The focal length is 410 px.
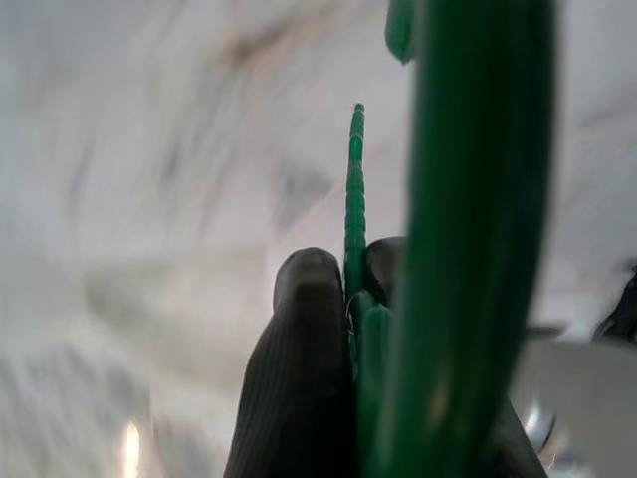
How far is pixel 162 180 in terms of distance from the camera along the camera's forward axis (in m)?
0.760

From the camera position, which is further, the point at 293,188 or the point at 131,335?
the point at 131,335

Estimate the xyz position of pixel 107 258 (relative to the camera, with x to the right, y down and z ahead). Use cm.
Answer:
(-42.9, 3.6, 80.0)

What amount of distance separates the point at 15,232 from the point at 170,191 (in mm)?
355

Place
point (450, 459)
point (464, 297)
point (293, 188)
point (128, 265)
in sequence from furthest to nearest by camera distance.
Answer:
point (128, 265) > point (293, 188) > point (464, 297) > point (450, 459)

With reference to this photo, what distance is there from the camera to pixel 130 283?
799mm

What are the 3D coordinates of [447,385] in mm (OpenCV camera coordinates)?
(23, 27, 75)

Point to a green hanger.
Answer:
[469,200]

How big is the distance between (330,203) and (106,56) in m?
0.539

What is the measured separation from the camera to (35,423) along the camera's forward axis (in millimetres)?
852

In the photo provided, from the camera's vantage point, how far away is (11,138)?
2.658 ft

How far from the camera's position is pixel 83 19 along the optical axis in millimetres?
785

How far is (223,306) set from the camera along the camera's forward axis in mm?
777

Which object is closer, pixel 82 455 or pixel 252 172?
pixel 252 172

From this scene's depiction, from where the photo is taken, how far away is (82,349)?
82.4 cm

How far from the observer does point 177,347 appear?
0.802 m

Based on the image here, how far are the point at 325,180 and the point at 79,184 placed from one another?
507 mm

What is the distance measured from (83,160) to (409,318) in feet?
2.886
